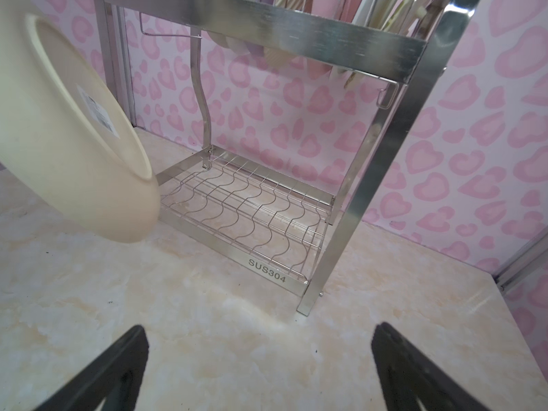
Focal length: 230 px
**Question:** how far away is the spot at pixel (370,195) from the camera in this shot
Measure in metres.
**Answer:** 0.268 metres

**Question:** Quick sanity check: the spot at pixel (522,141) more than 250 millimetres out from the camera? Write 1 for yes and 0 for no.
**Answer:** 1

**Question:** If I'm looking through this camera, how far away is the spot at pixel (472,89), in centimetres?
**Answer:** 48.7 centimetres

